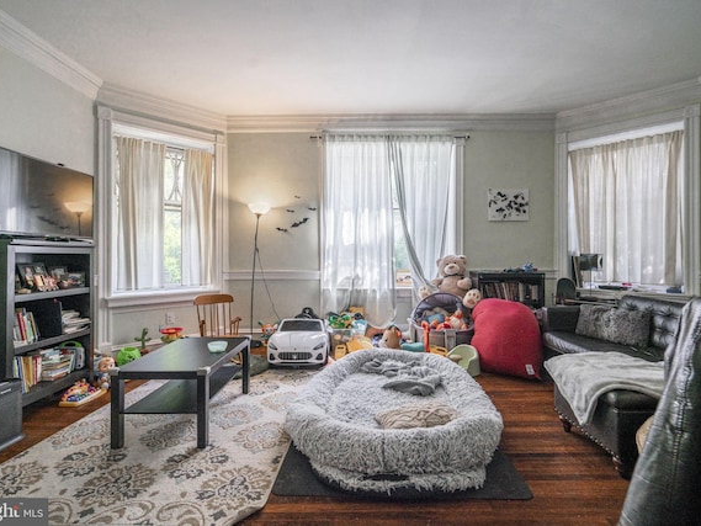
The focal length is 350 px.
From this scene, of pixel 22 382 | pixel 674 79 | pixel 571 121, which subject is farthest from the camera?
pixel 571 121

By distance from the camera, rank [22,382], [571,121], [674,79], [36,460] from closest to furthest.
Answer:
1. [36,460]
2. [22,382]
3. [674,79]
4. [571,121]

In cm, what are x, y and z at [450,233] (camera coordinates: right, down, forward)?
(127, -38, 440)

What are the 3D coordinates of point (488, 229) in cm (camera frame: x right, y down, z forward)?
(175, -42, 437)

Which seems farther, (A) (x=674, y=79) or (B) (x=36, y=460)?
(A) (x=674, y=79)

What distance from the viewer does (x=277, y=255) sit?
4.43 meters

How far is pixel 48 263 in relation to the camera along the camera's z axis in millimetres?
3039

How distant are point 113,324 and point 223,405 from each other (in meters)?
1.97

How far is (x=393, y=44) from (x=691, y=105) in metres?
3.18

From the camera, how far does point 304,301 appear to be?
443 cm

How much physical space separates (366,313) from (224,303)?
1.72 m

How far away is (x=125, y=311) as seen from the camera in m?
3.75

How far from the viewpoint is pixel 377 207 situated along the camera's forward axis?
434 cm

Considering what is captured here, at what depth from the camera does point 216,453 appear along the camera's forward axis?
6.35ft

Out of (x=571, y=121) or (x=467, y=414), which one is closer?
(x=467, y=414)

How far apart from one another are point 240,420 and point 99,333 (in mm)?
2263

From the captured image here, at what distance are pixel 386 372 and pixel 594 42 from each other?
10.4ft

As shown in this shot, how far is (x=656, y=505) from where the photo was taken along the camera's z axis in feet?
1.73

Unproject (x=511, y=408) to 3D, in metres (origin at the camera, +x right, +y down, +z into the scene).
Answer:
(1.18, 1.06, 2.52)

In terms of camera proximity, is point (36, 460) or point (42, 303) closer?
point (36, 460)

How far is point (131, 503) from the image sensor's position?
1556 millimetres

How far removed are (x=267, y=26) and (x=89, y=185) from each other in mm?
2068

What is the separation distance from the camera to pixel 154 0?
2406 millimetres
